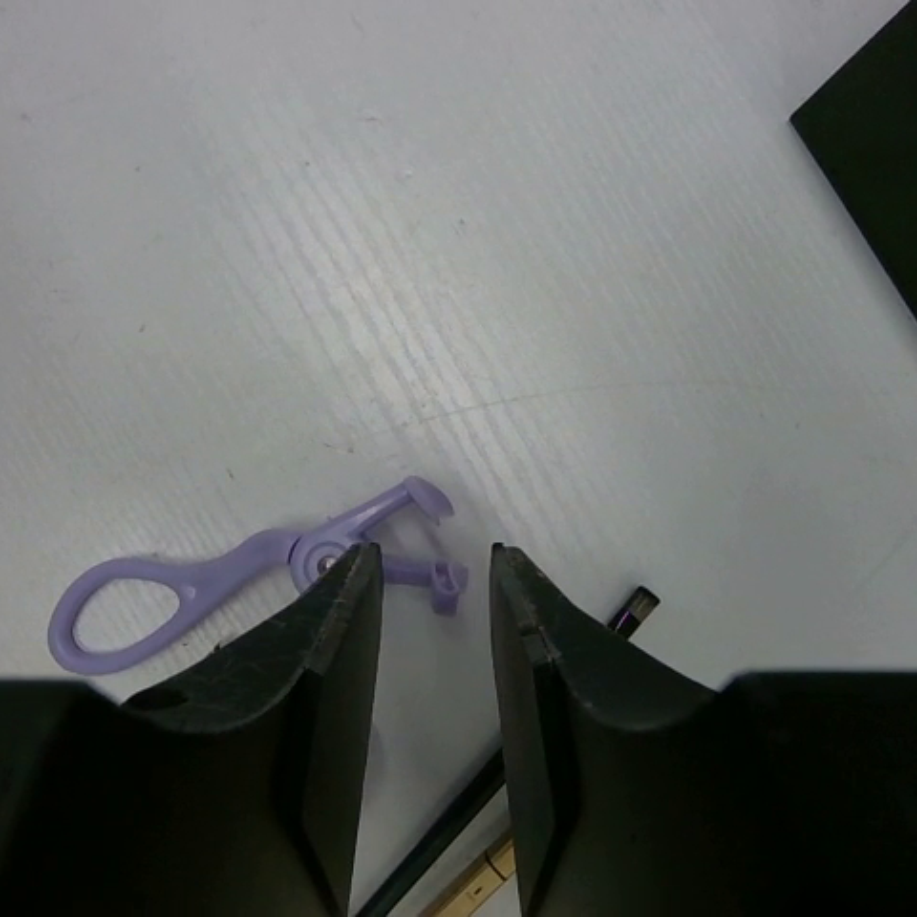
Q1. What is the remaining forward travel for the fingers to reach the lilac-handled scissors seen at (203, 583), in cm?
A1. about 1.3 centimeters

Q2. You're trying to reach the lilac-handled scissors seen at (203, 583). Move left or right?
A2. left

